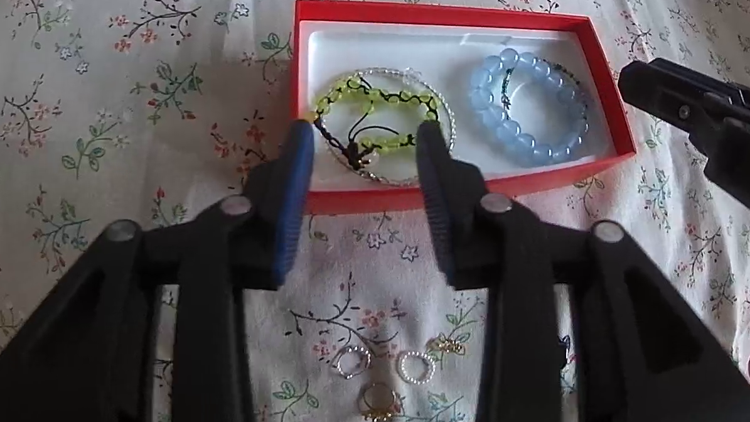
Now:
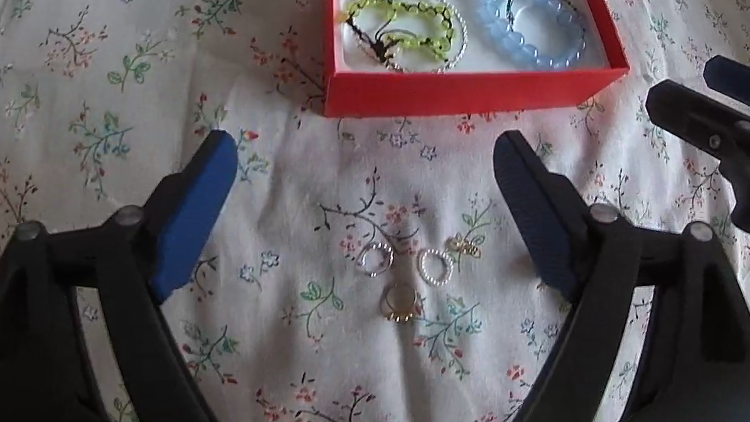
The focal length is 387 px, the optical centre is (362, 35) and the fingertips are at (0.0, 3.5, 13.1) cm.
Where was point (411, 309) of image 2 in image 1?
[390, 408]
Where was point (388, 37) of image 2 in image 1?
[363, 140]
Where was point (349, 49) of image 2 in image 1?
[318, 151]
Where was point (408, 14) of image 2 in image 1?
[388, 105]
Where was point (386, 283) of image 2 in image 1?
[364, 383]
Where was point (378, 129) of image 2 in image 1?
[353, 228]
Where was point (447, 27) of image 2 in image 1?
[432, 119]
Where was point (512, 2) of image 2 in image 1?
[508, 82]
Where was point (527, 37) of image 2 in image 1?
[524, 123]
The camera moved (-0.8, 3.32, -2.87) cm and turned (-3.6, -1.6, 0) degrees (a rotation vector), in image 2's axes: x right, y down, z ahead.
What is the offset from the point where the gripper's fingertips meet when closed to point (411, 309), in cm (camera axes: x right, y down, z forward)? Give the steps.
Same point in image 1: (390, 408)
Lens distortion: too large to triangulate
Depth by eye ≈ 16.0 cm
Right of the camera ≈ 2.5 cm
Down from the camera ≈ 14.0 cm
Offset = (right, down, depth) − fingertips = (2.5, 14.0, 16.0) − (0.0, 3.5, 13.1) = (2.5, 10.5, 2.9) cm
Between the fingers? no
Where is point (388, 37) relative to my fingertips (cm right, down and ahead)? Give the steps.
Same point in image 1: (363, 140)
Lens distortion: small
Corrected for the turn = (363, 140) rotated by (3.6, 1.6, 0) degrees = (374, 114)
Disparity in y = 114 − 37 = 77 px
Pixels from centre = 114 − 35 = 79 px
Depth = (focal length × move down − pixels from centre × move ahead) / disparity = (387 × 3.32 − 79 × (-2.87)) / 77 = (1284.84 − (-226.73)) / 77 = 1511.57 / 77 = 19.6 cm
Right of the camera = (x − centre x) × depth / focal length = (388 − 362) × 19.6 / 387 = 1.3 cm
Down from the camera = (y − centre y) × depth / focal length = (37 − 35) × 19.6 / 387 = 0.1 cm
Offset = (right, down, depth) − fingertips = (1.3, 0.1, 19.6) − (0.0, 3.5, 13.1) = (1.3, -3.4, 6.5) cm
Between the fingers? no
